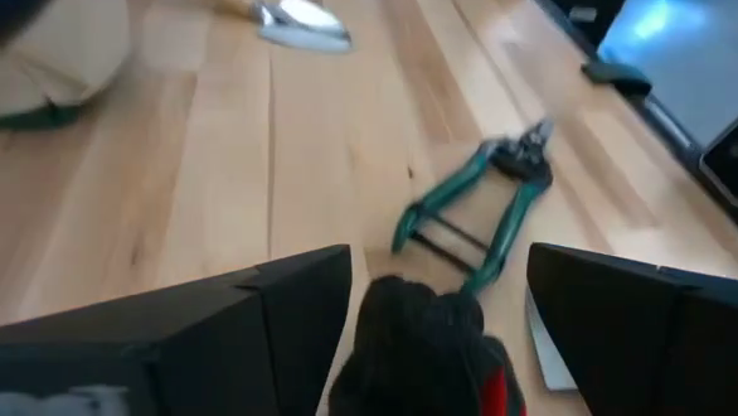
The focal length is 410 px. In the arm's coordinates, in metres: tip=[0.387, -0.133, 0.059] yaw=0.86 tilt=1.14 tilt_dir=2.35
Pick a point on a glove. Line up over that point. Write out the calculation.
Glove: at (428, 353)
Spot straight below the gripper: (426, 306)
Gap right in the image ~ -0.001 m
Gap up in the image ~ -0.016 m
Image right, in the arm's axes = (cos(yaw), sin(yaw)) = (cos(0.86), sin(0.86)) = (0.652, 0.758)
Image up, in the arm's axes = (-sin(yaw), cos(yaw)) = (-0.758, 0.652)
Move = gap right * image right + gap up * image up = -0.001 * (0.652, 0.758) + (-0.016) * (-0.758, 0.652) = (0.011, -0.011) m
New position = tip + move = (0.387, -0.133) + (0.011, -0.011) = (0.398, -0.144) m
Length of the move = sqrt(0.011**2 + (-0.011)**2) = 0.016 m
Lined up before moving (within 0.02 m)? 0.016 < 0.02, so yes
